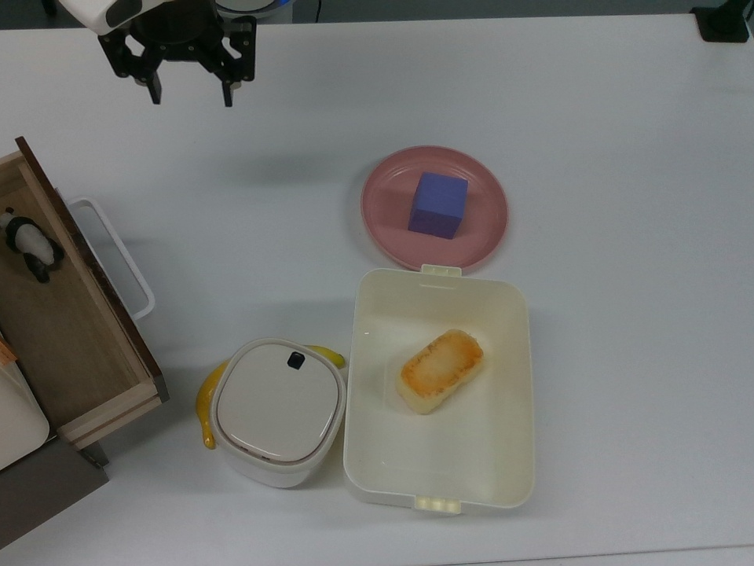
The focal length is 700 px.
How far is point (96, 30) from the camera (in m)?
0.52
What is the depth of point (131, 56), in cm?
67.2
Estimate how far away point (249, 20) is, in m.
0.62
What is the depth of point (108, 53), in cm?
64.4
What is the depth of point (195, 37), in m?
0.59
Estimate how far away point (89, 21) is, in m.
0.51
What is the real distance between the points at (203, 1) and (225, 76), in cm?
10.5
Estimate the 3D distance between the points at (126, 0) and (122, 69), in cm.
15.7
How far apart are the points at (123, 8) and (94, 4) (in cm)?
2.2
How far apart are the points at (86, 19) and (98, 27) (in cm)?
1.1
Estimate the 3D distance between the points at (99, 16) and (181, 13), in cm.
7.7
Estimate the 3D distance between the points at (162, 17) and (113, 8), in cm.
5.8
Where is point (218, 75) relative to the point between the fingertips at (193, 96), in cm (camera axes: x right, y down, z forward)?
3.2, -0.5, -5.2
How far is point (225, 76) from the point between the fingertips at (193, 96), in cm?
6.5
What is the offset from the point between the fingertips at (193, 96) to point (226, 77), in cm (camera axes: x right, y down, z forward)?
3.9, -0.4, -5.2
